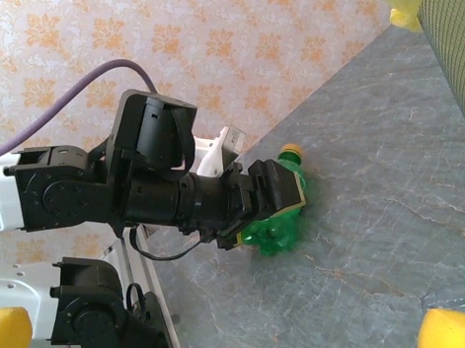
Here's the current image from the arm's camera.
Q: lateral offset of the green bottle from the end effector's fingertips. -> The arm's lateral step to align the jaws with the green bottle is 55 mm to the right.
